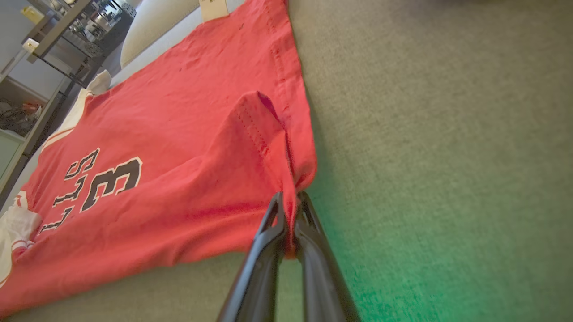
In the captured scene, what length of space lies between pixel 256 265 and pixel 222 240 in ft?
0.195

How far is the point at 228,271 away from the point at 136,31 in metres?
0.722

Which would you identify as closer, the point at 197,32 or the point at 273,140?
the point at 273,140

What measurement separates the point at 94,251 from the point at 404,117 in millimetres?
226

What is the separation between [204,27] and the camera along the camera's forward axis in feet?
0.782

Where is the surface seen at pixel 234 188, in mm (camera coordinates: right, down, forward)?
(-30, 5, 126)

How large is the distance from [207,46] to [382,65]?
0.587 ft

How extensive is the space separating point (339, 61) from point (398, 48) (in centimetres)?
3.3

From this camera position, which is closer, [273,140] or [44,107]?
[273,140]

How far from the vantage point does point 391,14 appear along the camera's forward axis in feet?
0.429

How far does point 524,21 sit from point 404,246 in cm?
12.2

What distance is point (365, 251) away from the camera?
0.321ft

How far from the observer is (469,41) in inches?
4.14

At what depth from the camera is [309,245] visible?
7.4 cm

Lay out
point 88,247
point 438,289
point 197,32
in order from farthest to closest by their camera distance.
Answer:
point 197,32
point 88,247
point 438,289

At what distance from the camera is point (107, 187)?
0.645 ft

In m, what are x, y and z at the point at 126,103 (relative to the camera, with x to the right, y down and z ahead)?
(-0.190, -0.090, 0.257)

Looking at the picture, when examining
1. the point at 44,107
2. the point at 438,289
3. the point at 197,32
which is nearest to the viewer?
the point at 438,289

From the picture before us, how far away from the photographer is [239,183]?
126 millimetres

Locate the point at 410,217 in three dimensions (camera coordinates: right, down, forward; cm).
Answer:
(5.3, 1.6, 9.4)

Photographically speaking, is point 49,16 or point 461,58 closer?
point 461,58

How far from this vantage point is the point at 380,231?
98 millimetres

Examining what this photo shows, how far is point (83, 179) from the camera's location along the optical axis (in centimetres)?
22.5
